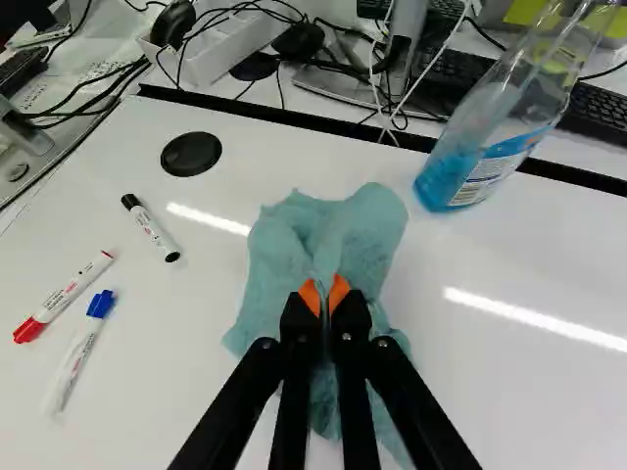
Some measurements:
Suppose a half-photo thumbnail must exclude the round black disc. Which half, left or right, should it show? right
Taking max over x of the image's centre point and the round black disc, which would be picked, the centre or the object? the centre
